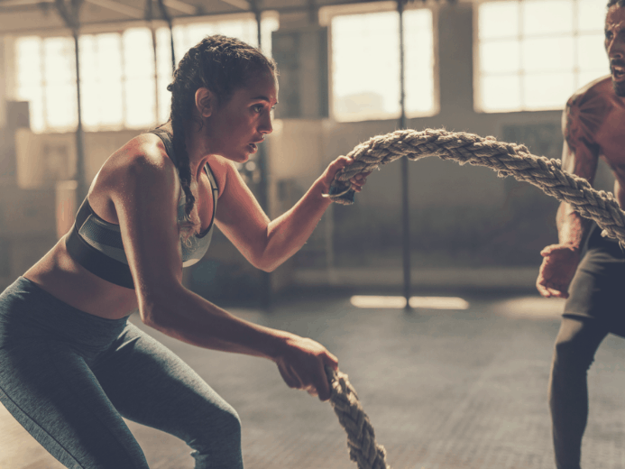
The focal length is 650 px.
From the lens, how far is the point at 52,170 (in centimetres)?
744

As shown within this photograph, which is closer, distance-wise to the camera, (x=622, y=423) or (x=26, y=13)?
(x=622, y=423)

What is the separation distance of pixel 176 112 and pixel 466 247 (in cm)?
592

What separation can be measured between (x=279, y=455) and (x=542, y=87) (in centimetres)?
536

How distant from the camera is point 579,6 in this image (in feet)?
21.1

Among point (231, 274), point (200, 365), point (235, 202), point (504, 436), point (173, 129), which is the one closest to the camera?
point (173, 129)

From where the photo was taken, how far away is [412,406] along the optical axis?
9.86ft

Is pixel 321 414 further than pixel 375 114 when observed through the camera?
No

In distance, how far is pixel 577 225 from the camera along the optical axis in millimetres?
1657

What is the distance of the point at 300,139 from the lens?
6.66m

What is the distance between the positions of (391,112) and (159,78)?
2450 millimetres

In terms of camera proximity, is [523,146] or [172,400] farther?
[172,400]

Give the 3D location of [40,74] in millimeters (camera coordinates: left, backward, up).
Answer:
(3325, -7880, 1954)

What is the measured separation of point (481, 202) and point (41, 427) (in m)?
5.98

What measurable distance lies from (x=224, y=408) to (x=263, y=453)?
1.44 m

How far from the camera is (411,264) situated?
6.90 m

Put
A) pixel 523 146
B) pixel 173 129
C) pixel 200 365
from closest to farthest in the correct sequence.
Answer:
pixel 523 146
pixel 173 129
pixel 200 365

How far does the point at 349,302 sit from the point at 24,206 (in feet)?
12.4

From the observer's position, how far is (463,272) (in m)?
6.68

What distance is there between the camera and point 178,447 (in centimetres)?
261

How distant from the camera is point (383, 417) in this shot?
9.41 ft

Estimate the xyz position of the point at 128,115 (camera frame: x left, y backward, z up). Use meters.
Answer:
(2.14, -7.52, 1.38)

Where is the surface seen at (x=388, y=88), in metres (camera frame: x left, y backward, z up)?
(-0.82, -7.02, 1.58)
